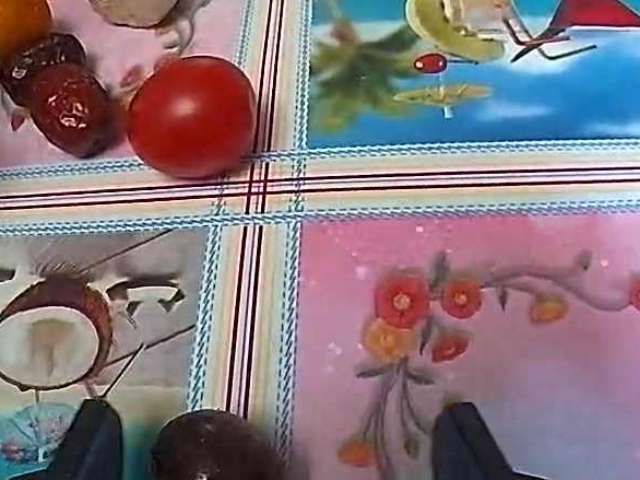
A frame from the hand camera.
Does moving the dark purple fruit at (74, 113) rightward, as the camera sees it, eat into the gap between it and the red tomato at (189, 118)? Yes.
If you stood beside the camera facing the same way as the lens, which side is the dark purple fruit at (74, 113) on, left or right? Left.
